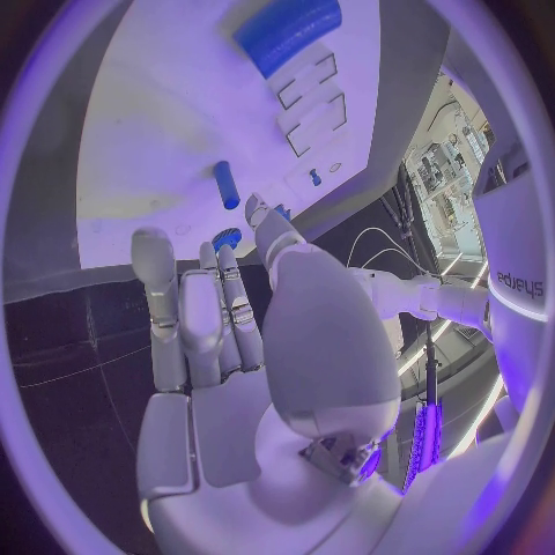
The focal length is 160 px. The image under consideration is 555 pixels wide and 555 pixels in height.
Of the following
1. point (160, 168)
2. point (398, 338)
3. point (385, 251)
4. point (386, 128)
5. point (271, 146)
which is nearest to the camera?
point (160, 168)

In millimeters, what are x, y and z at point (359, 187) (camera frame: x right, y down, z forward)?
(251, -205, 380)

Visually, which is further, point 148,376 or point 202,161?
point 148,376

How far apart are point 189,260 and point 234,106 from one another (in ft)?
0.829

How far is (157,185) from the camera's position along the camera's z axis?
11.3cm

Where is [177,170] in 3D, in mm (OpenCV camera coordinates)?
(-86, -78, 115)

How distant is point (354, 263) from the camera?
70.3 cm

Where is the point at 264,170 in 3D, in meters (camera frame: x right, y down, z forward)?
(-0.010, -0.107, 0.179)

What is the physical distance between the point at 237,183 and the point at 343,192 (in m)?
0.313

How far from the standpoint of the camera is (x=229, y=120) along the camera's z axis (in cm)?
10.3

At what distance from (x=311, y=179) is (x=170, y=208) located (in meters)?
0.216

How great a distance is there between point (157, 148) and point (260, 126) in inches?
3.63

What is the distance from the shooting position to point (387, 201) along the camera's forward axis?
618 millimetres

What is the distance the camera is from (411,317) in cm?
90.8

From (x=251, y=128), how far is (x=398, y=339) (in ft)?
4.534

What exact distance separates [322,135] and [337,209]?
384 mm

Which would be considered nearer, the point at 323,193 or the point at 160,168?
the point at 160,168

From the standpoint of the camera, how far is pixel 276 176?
199 mm

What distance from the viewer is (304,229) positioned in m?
0.513

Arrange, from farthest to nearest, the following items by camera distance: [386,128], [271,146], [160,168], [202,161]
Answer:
[386,128], [271,146], [202,161], [160,168]

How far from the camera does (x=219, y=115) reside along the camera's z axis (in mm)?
94

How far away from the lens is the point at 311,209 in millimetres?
378

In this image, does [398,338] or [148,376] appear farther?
[398,338]
